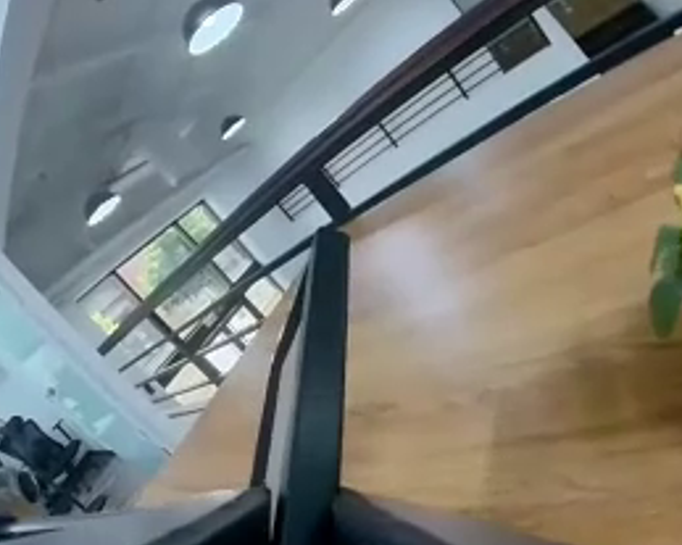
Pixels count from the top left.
The extra depth of pixel 135,11 over pixel 388,314 is 2728 mm.
Pixel 351,433 lies at roughly 343 mm from the camera.
From where the picture was taken, pixel 475,9 is about 738 mm away.
